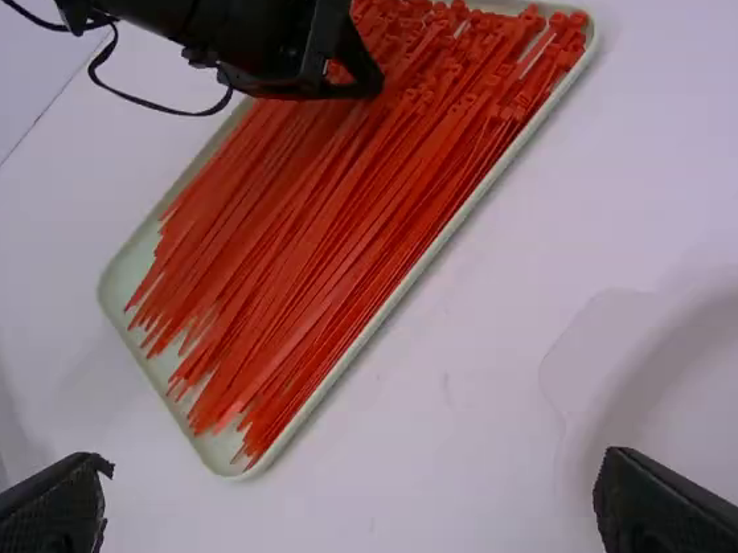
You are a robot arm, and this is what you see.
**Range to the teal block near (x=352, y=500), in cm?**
not in this picture

**Where in the image can you see the table?**
(x=519, y=365)

